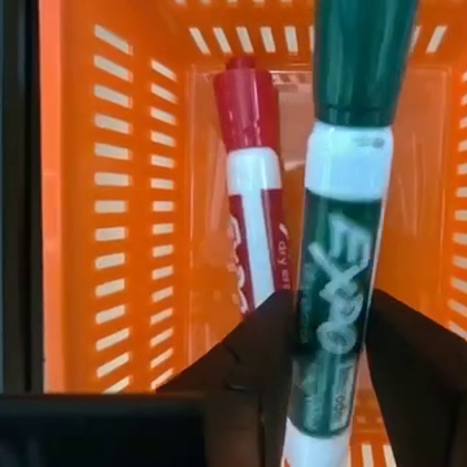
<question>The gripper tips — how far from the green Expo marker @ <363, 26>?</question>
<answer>My estimate: 2.7 in.</answer>
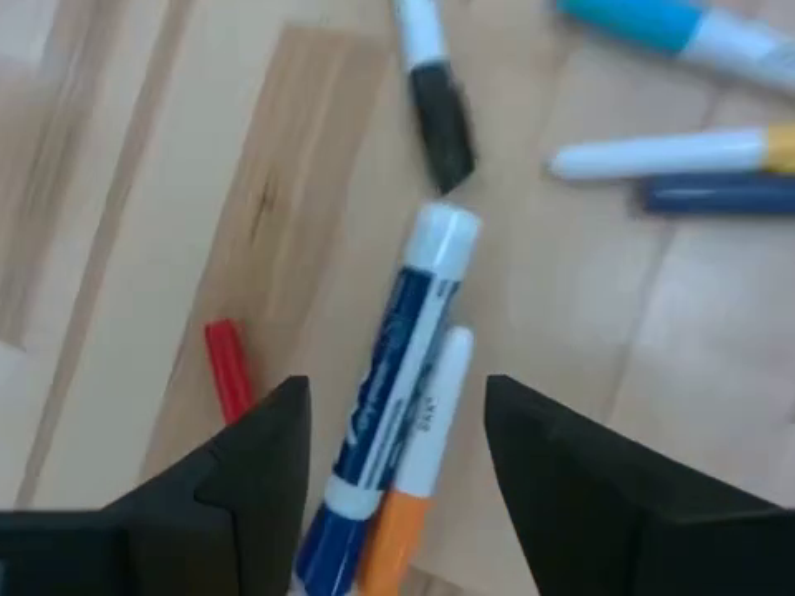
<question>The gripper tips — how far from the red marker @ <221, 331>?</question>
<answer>My estimate: 3.1 in.</answer>
